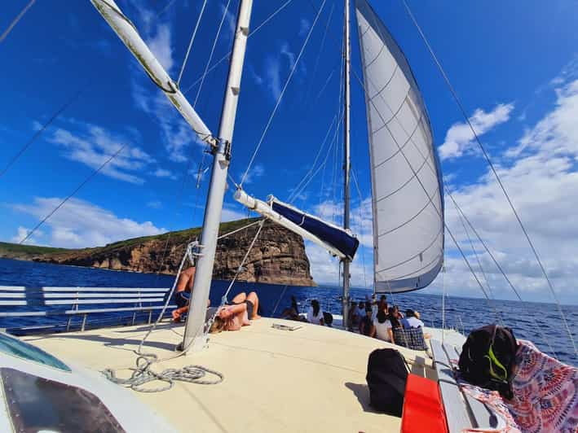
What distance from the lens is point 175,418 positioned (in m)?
2.08

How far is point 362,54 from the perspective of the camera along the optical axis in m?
10.7

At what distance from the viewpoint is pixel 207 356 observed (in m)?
3.62

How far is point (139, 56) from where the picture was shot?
2.87 m

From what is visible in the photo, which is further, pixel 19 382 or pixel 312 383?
pixel 312 383

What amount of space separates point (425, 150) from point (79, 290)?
1025 centimetres

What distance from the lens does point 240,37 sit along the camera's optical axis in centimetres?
441

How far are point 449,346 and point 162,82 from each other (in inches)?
215

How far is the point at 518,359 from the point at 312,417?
2.17m

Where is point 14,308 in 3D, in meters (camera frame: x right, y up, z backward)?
(-15.93, -5.32, -15.34)

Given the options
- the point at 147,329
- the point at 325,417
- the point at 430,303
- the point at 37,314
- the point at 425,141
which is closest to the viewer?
the point at 325,417

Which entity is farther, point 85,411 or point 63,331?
point 63,331

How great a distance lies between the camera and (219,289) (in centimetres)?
5369

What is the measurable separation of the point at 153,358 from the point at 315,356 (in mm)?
2187

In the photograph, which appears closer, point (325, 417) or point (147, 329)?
point (325, 417)

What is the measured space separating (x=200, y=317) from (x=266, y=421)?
199cm

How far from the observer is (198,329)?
377cm

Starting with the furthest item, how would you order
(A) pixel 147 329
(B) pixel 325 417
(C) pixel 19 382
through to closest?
(A) pixel 147 329
(B) pixel 325 417
(C) pixel 19 382

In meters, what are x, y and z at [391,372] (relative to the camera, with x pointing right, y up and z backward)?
(1.00, -1.52, -2.57)

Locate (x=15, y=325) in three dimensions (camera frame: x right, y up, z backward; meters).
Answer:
(-10.39, -4.13, -10.04)

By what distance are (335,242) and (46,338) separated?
20.3ft

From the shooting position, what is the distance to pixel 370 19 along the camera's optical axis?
411 inches

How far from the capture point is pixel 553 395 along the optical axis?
2256mm
